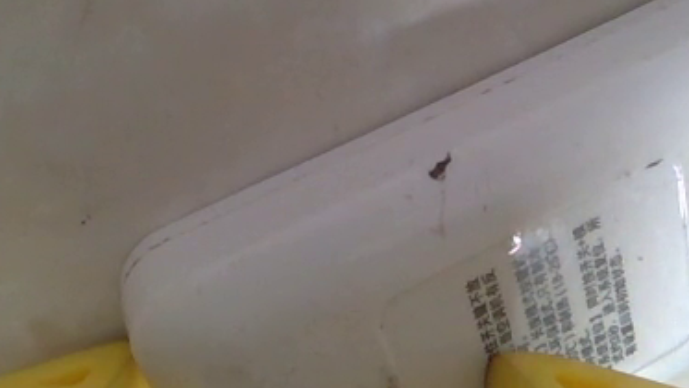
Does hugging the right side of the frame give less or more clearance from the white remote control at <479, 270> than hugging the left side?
less

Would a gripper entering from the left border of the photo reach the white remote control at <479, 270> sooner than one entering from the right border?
no

